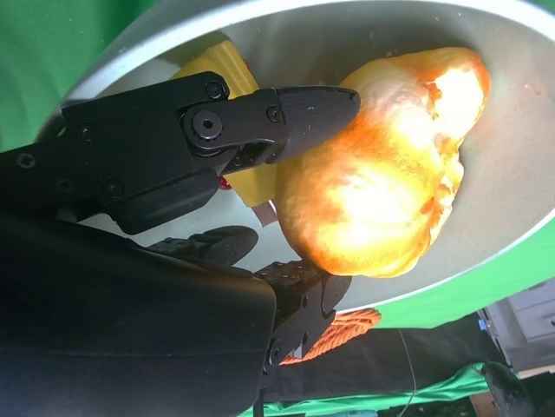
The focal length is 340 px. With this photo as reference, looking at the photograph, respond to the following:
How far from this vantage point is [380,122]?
0.104m

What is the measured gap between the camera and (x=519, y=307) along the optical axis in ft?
5.586

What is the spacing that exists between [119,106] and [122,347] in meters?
0.048

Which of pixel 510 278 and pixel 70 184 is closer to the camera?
pixel 70 184

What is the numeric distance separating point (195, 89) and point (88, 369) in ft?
0.197

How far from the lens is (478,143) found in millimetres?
160

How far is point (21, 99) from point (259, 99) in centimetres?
15.9

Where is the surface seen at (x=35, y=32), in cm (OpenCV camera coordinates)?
(-10.9, -7.7, 14.7)

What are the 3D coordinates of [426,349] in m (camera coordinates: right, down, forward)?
(0.414, 0.407, 0.958)

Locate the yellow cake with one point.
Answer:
(227, 74)

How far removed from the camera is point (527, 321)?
1666mm

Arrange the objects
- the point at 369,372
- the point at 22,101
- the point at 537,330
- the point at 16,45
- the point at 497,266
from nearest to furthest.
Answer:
the point at 16,45
the point at 22,101
the point at 497,266
the point at 369,372
the point at 537,330

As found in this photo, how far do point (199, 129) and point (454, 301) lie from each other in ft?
2.082

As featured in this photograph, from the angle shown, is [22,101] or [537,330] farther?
[537,330]

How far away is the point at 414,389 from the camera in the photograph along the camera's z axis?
898 mm

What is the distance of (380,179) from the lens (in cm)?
10.4

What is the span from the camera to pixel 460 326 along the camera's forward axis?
3.329ft

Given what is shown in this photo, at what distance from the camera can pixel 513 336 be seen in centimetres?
171.8
